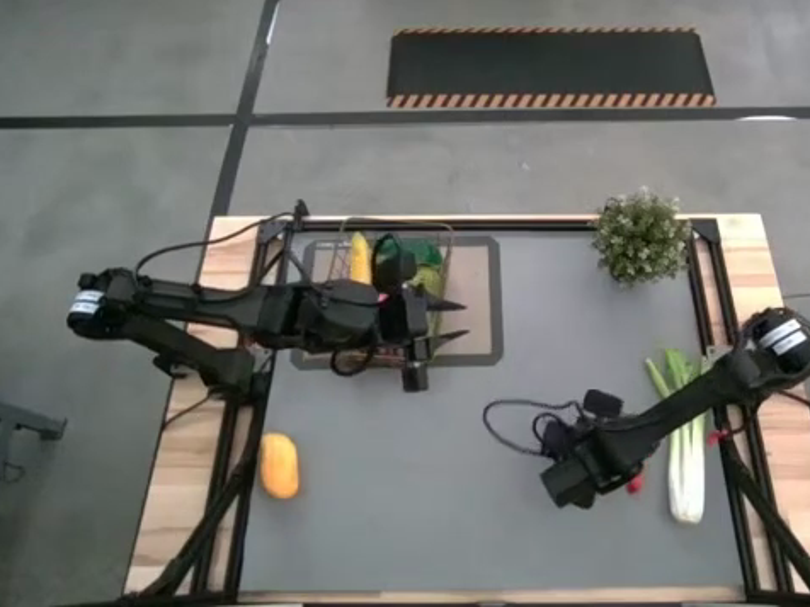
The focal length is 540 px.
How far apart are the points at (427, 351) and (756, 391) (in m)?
0.555
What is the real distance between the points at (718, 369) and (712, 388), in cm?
2.4
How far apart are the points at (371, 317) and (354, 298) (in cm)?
7.9
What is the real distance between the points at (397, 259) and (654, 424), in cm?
39.4
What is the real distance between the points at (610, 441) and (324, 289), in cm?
40.8
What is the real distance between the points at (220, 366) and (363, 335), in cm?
35.1
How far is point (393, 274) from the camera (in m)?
0.726
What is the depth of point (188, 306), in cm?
64.9
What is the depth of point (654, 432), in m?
0.687
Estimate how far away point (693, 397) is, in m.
0.669
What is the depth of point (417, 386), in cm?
69.2
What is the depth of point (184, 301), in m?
0.651
